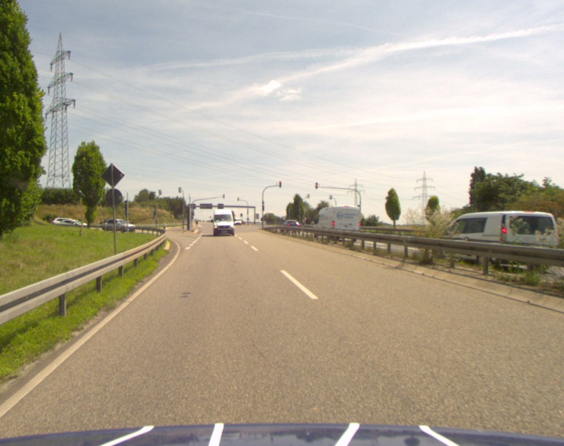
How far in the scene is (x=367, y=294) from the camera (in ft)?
28.7

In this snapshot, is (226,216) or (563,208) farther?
(226,216)

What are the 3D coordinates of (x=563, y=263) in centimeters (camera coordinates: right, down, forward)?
(456, 68, 749)

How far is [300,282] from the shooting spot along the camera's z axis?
33.5 ft

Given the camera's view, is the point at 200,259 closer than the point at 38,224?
Yes

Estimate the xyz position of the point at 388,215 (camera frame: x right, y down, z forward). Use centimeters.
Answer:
(1347, -99, 5604)

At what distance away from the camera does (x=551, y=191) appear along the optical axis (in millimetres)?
30980

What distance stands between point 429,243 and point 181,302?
723cm

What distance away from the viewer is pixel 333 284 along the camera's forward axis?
9958 millimetres

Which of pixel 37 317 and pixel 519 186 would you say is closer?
pixel 37 317

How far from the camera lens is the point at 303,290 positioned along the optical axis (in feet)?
30.4

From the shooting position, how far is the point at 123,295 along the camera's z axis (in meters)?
8.10

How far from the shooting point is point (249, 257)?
16800 millimetres

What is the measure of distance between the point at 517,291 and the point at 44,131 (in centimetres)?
1591

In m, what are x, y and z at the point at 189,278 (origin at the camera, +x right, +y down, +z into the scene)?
(-2.71, 1.59, 11.10)

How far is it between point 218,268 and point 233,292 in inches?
172

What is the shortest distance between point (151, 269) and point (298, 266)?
15.7 ft

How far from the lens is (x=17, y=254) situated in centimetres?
1259

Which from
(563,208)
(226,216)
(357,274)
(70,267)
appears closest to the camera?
(357,274)

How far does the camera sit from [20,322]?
4.28 m

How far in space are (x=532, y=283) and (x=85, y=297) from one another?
29.4 feet

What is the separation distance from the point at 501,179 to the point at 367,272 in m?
27.2

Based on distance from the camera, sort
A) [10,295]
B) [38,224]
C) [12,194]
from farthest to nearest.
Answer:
[38,224], [12,194], [10,295]
